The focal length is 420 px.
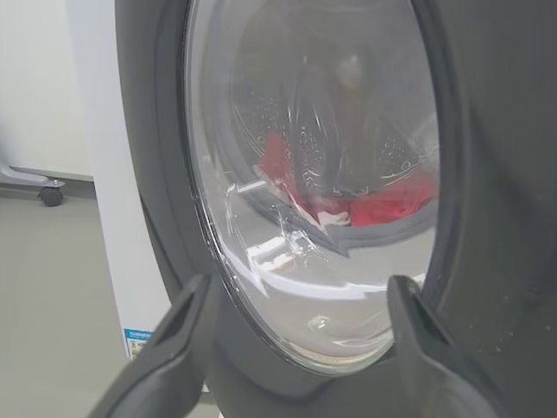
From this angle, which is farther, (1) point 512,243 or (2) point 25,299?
(2) point 25,299

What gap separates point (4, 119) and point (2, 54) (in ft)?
0.513

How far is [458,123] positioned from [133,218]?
0.392 metres

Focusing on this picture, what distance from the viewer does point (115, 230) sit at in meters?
0.460

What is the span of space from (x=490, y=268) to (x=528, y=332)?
0.74 inches

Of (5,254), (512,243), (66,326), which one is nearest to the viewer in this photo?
(512,243)

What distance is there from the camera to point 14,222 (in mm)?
1018

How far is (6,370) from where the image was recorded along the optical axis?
2.050 feet

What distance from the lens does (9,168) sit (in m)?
1.150

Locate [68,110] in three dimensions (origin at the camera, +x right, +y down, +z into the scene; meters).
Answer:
(-0.500, -0.233, 1.067)

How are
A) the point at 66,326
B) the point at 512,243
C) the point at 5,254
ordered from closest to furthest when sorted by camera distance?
the point at 512,243, the point at 66,326, the point at 5,254

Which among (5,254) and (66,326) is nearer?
(66,326)

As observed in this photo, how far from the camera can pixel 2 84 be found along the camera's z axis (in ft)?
3.461

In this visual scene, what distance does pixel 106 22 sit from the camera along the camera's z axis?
37.8cm

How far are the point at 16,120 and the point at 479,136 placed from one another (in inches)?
47.97

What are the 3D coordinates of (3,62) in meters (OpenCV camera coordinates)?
(-0.629, -0.335, 1.033)

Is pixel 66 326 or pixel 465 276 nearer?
pixel 465 276

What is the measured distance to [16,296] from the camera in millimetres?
779

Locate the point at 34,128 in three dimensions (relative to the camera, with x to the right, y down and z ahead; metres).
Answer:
(-0.599, -0.196, 1.096)

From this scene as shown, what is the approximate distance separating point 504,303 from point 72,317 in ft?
2.570

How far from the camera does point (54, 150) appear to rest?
1.117 metres

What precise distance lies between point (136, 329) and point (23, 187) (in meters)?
0.832

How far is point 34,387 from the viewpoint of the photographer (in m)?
0.605
